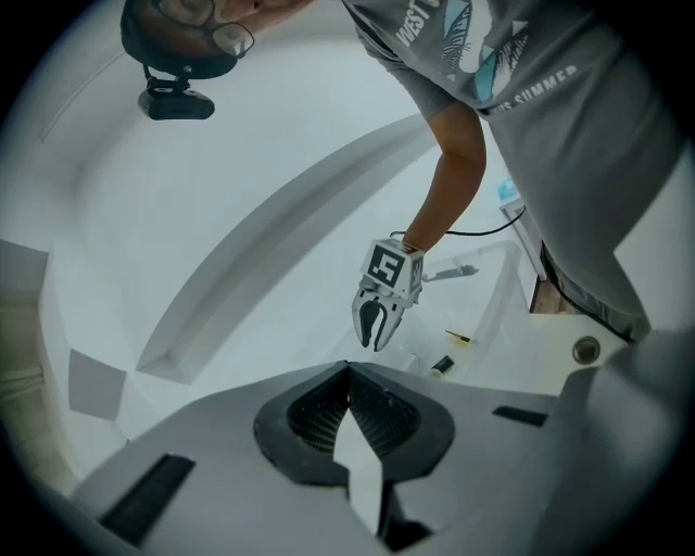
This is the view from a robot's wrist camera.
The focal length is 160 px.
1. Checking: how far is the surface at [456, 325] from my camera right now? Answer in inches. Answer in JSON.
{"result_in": 19.5}
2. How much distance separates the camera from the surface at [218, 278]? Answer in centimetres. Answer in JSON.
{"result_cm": 45.2}
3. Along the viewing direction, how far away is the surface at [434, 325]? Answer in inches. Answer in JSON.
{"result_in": 21.4}
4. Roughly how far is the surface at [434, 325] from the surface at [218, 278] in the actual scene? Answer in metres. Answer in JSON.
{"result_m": 0.759}
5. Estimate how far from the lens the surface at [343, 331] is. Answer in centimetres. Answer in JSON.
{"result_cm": 53.4}
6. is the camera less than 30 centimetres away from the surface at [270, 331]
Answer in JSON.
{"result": false}
